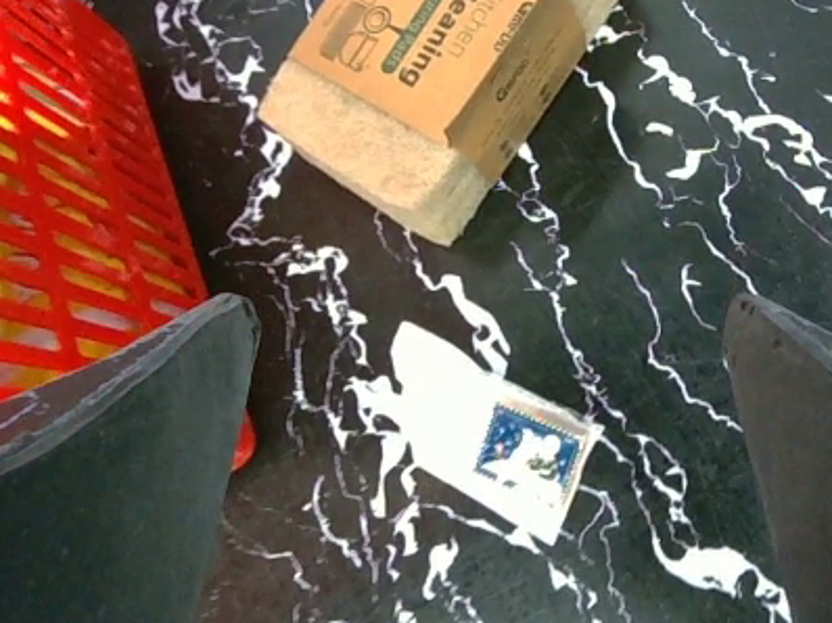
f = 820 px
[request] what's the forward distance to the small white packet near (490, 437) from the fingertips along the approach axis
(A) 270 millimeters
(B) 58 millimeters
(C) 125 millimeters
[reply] (B)
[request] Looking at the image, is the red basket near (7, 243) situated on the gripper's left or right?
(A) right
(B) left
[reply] (B)
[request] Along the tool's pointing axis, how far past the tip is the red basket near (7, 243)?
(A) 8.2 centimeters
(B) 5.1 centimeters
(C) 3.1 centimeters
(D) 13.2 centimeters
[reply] (A)
